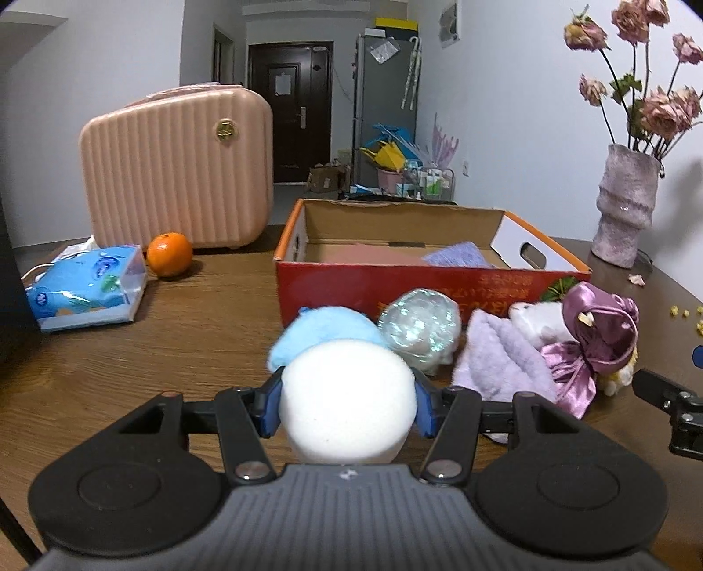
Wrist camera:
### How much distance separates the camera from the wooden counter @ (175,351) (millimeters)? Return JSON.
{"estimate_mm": 268}

